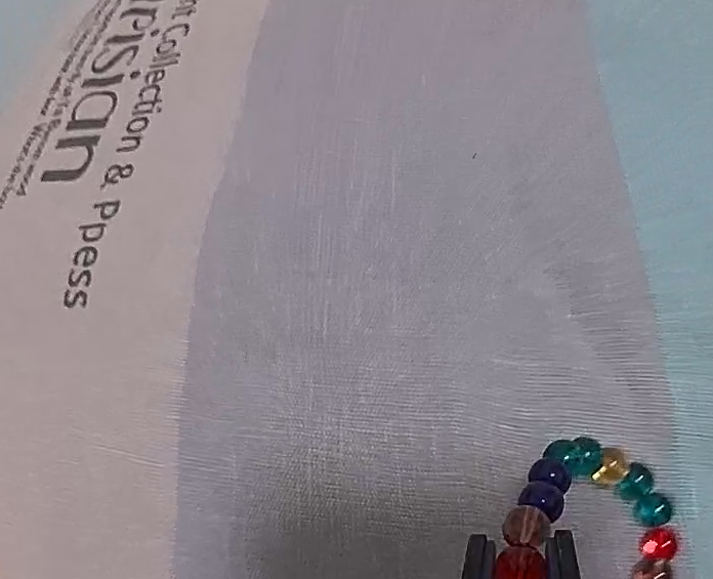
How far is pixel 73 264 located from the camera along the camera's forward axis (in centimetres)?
23.0

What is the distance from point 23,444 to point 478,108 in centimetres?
20.3

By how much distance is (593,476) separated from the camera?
6.07 inches

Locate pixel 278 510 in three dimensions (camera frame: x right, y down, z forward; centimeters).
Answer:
(-2.4, 6.0, 16.8)

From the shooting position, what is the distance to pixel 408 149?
0.223m

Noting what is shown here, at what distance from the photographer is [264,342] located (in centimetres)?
19.5

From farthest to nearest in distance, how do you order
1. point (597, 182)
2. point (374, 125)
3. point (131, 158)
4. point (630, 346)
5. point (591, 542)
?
1. point (131, 158)
2. point (374, 125)
3. point (597, 182)
4. point (630, 346)
5. point (591, 542)

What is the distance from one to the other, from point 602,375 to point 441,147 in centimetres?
10.1

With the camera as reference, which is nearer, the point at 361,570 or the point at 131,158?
the point at 361,570

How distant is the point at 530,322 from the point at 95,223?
0.171 m

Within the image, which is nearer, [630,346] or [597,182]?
[630,346]

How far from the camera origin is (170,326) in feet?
0.673

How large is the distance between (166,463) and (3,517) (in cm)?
7.2

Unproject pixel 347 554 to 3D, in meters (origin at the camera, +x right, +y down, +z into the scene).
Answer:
(-0.004, 0.070, 0.158)

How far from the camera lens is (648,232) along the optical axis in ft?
0.619

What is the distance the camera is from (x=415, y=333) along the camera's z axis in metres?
0.186

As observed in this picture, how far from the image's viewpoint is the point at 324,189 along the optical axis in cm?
22.1

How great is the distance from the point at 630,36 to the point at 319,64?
131 millimetres

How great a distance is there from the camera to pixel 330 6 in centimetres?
27.9

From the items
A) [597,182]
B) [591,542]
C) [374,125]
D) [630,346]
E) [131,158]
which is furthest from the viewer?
[131,158]

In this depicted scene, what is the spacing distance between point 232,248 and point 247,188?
0.086ft

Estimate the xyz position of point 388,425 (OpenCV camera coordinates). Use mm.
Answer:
(9, 38, 174)
